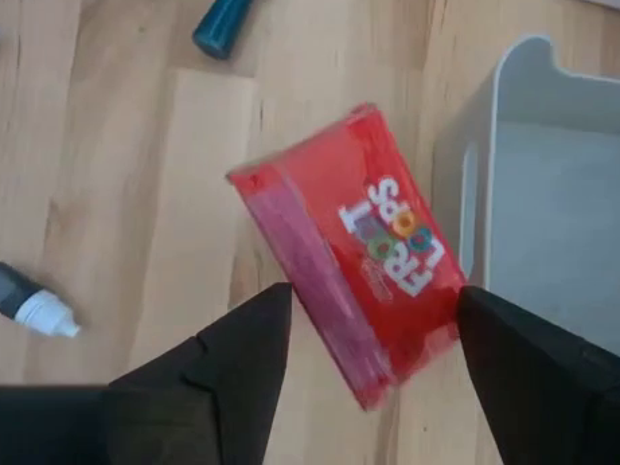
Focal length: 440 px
* **required jaw opening for the red packet:** 3.8 cm.
* **the red packet at (x=335, y=202) to the white bin at (x=550, y=203) straight line:** 18.9 cm.
* **the red packet/the white bin at (x=550, y=203) closer to camera:** The red packet.
